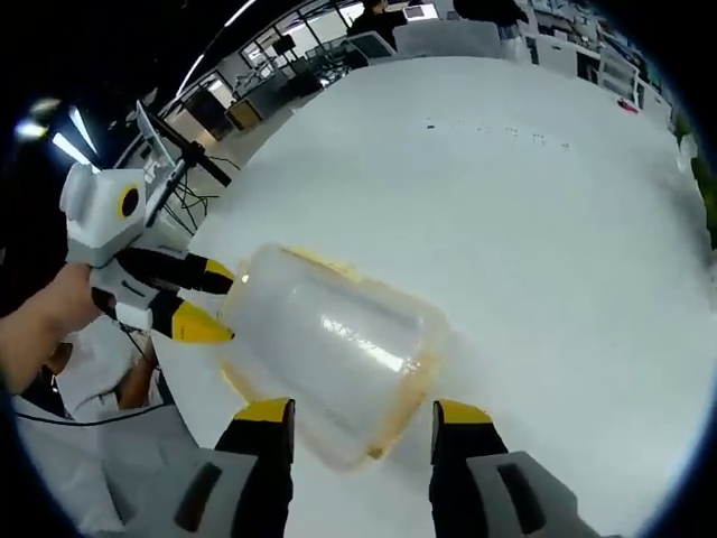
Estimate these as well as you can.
quick check: the spot at pixel (169, 367) or the spot at pixel (468, 316) closer to cam? the spot at pixel (468, 316)
Is the spot at pixel (303, 185) less than 20 cm away from where the picture was taken? no
The spot at pixel (551, 290) vs the spot at pixel (239, 194), which is nearer the lens? The spot at pixel (551, 290) is nearer the lens.
What's the distance from my viewpoint to the spot at pixel (393, 86)? 42.4 cm.
Tell me the distance between the camera and the spot at pixel (398, 451). Approximately 15.4 cm.
Estimate how far the spot at pixel (398, 451) lies from the spot at pixel (468, 316) in the physical scene. My estimate is 12.3 cm.
